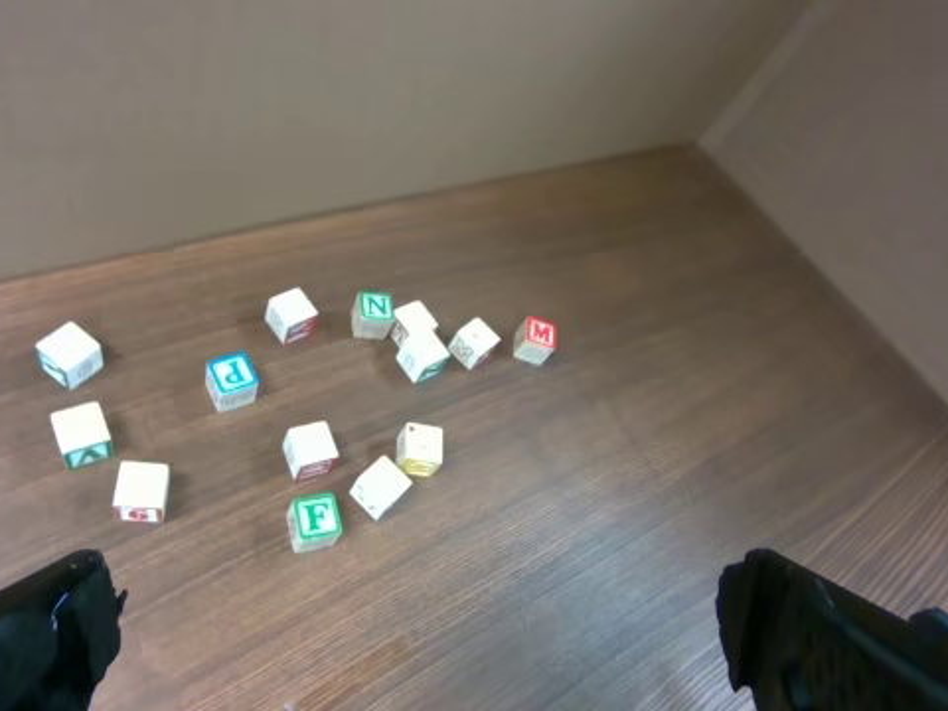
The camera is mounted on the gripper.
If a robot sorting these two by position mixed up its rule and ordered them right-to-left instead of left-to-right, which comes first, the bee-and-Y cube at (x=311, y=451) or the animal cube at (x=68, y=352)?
the bee-and-Y cube
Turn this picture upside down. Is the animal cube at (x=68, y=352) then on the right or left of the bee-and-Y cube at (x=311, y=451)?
right
